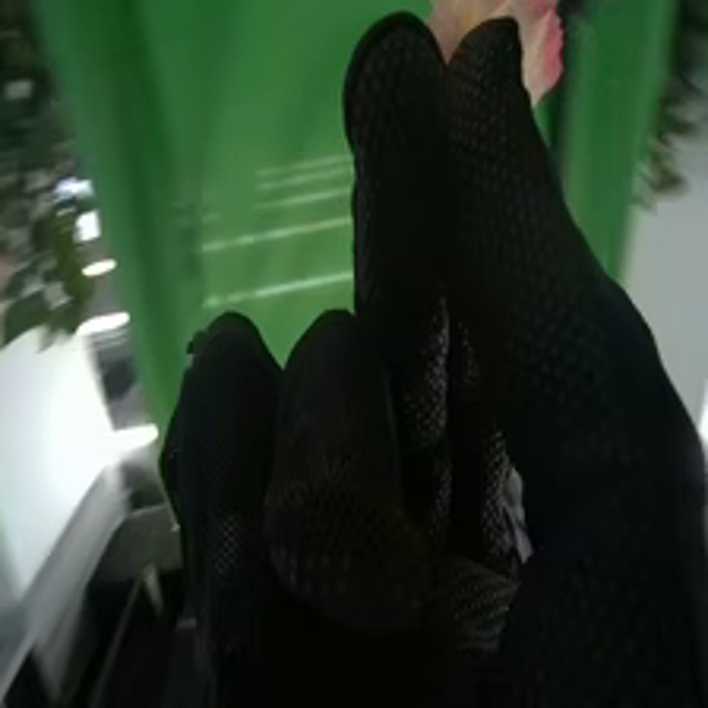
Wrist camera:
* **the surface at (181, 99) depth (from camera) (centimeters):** 118.2
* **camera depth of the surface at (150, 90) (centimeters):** 116.2
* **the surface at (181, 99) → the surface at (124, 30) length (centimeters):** 18.3
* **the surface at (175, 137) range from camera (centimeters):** 120.8
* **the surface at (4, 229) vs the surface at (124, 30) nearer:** surface at (124, 30)
